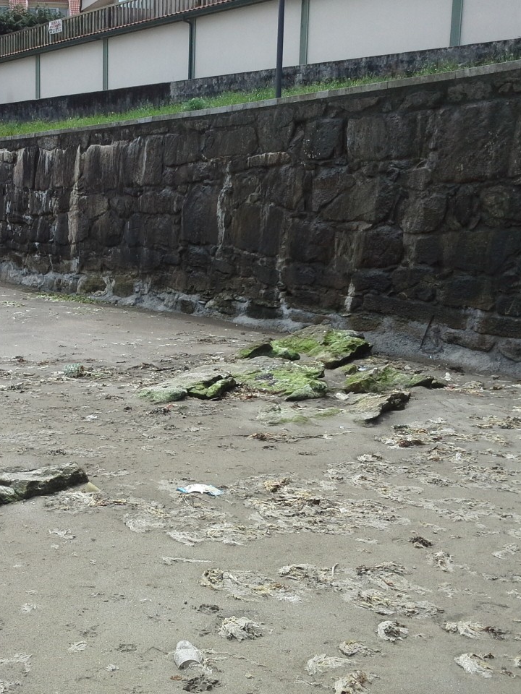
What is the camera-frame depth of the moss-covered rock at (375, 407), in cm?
496.9
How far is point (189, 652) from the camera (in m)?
2.42
